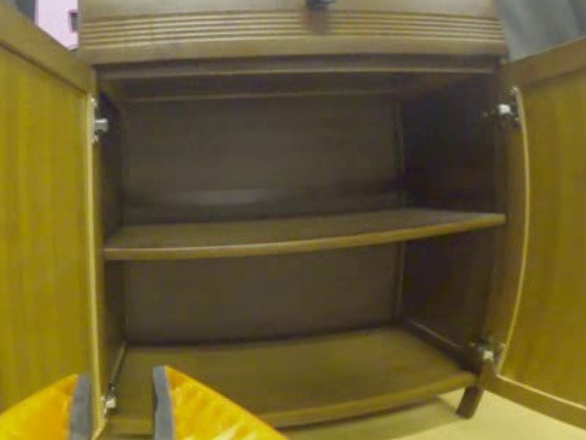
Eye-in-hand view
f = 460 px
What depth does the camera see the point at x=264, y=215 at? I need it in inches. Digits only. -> 35.2
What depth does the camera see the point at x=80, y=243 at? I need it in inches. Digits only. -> 19.0
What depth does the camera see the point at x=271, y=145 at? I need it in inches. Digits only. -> 34.4
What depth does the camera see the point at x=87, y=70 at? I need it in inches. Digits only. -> 18.8
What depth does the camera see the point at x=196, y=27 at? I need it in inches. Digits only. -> 20.6
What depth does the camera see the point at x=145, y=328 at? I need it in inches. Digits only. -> 35.0
